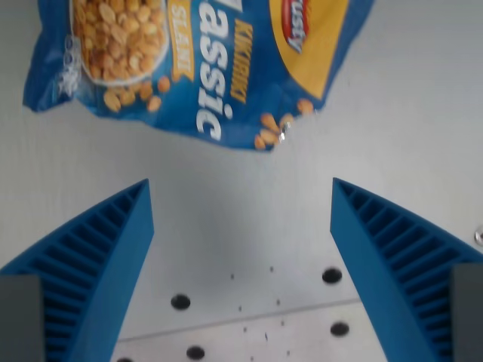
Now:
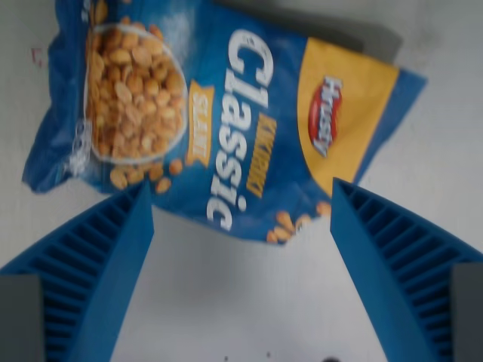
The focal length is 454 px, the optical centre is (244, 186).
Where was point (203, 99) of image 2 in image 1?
[181, 10]
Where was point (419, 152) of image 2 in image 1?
[393, 50]
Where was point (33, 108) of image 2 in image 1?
[27, 39]
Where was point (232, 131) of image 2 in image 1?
[212, 41]
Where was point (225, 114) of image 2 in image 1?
[203, 23]
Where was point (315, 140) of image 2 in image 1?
[290, 38]
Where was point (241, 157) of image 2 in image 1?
[223, 66]
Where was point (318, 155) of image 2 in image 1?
[293, 53]
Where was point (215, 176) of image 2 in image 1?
[201, 89]
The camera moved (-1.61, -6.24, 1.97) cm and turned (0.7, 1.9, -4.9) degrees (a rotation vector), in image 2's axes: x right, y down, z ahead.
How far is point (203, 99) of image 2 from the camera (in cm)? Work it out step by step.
Same point in image 1: (181, 10)
Lens distortion: small
Without the rotation = (181, 10) rotated by (-0.7, -1.9, 4.9) degrees = (181, 10)
Parallax in y = 10 - 99 = -89 px
Pixels from centre = 10 - 186 = -176 px
Depth = (focal length * move down - pixels from centre * move ahead) / parallax = (454 * (-6.24) - (-176) * 1.97) / (-89) = (-2832.96 - (-346.72)) / (-89) = -2486.24 / (-89) = 27.9 cm
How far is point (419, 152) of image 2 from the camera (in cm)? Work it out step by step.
Same point in image 1: (393, 50)
Lens distortion: small
Without the rotation = (393, 50) rotated by (-0.7, -1.9, 4.9) degrees = (387, 70)
Parallax in y = 70 - 152 = -82 px
Pixels from centre = 70 - 186 = -116 px
Depth = (focal length * move down - pixels from centre * move ahead) / parallax = (454 * (-6.24) - (-116) * 1.97) / (-82) = (-2832.96 - (-228.52)) / (-82) = -2604.44 / (-82) = 31.8 cm
